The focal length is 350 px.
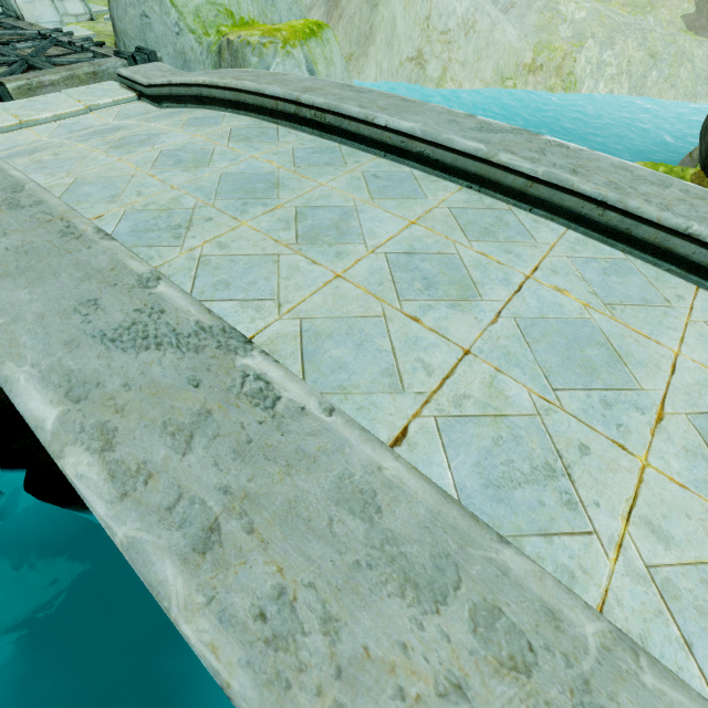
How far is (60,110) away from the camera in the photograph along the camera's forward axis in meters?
4.87

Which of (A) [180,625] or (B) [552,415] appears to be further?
(B) [552,415]

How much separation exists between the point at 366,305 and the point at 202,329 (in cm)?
94

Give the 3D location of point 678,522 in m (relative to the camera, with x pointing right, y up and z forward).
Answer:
(1.32, -0.69, 1.44)

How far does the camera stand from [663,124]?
33062 millimetres

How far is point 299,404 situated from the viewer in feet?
4.11

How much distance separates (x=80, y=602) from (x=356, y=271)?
12.6 meters

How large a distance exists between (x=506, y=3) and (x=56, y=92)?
46734mm

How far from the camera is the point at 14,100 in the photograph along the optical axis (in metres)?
5.16

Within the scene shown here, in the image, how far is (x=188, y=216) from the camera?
2.64m

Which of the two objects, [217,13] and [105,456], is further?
[217,13]

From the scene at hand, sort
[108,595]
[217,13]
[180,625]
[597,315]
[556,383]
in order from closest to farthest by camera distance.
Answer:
[180,625]
[556,383]
[597,315]
[217,13]
[108,595]

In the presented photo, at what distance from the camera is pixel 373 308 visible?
2.05 m

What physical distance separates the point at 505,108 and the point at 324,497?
41537 millimetres

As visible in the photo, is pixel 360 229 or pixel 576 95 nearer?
pixel 360 229

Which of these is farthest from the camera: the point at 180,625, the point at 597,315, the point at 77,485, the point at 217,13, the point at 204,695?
the point at 204,695

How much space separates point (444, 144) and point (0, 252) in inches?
117

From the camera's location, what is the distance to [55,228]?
73.7 inches

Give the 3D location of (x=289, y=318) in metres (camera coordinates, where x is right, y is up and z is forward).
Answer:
(-0.36, 0.20, 1.97)

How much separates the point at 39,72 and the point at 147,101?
1715 mm

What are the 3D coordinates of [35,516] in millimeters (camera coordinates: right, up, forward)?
(-8711, -4439, 9695)

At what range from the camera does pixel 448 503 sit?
1.08 metres

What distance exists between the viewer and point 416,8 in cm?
3036
